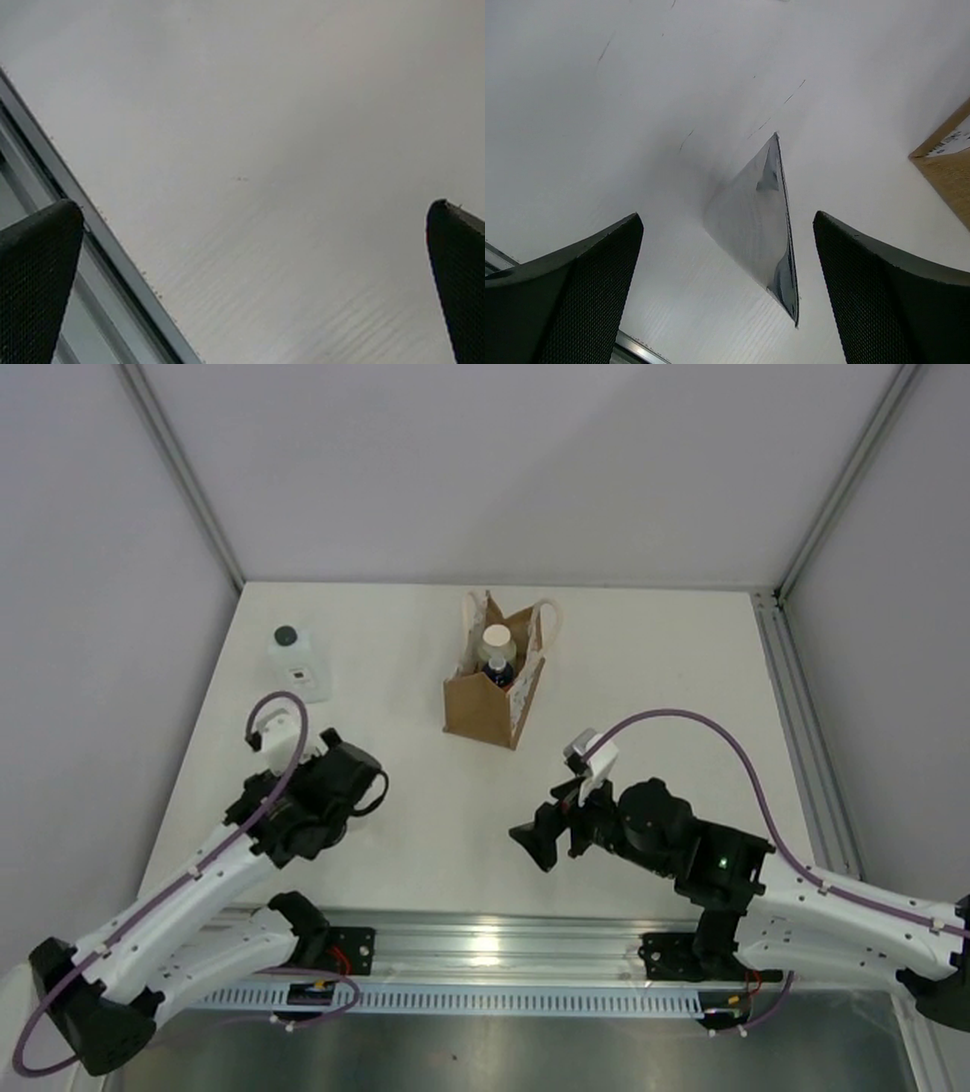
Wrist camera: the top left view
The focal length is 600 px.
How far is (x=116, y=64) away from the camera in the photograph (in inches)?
16.58

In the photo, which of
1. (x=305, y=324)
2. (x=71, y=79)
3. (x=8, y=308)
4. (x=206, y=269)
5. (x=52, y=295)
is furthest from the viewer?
(x=71, y=79)

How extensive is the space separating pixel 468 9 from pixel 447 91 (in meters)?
0.058

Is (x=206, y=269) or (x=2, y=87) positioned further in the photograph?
(x=2, y=87)

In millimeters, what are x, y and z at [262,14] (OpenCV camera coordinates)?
(14, -115, 400)

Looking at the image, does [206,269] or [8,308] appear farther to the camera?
[206,269]

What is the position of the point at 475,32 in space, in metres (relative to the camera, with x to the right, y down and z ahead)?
(0.144, -0.092, 0.355)

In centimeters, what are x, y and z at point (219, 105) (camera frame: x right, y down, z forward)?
(-1.5, -5.1, 38.9)

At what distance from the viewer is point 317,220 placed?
0.349 metres

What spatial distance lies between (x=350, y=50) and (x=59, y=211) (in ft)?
0.906

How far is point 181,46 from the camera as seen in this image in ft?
1.349

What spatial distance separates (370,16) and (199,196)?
161 mm

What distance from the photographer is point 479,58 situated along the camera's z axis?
350 mm

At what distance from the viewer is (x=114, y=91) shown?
41.4 centimetres

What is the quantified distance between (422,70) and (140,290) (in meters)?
0.219

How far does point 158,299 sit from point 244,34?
18.2 centimetres

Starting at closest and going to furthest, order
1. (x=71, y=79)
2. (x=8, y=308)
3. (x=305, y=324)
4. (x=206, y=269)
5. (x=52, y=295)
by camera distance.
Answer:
(x=8, y=308) < (x=52, y=295) < (x=305, y=324) < (x=206, y=269) < (x=71, y=79)

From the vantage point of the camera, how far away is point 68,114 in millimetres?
419

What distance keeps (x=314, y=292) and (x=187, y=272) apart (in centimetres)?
7.8

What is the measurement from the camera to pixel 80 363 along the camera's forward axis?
0.359m

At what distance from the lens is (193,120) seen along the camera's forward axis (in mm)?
391

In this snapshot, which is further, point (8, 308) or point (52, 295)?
point (52, 295)

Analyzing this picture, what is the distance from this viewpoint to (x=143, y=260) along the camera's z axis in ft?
1.217
